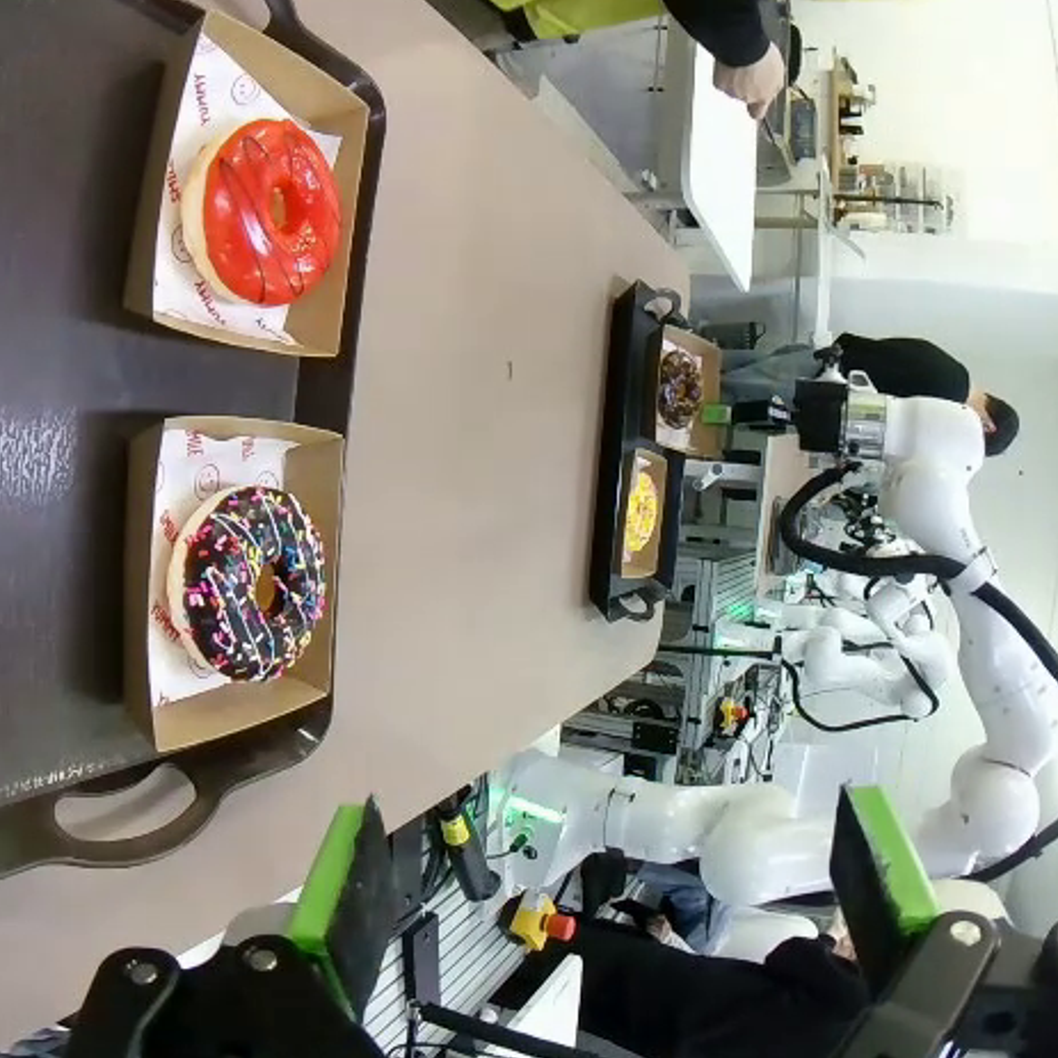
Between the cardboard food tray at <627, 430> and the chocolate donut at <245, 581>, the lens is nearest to the chocolate donut.
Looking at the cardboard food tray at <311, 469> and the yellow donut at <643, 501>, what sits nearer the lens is the cardboard food tray.
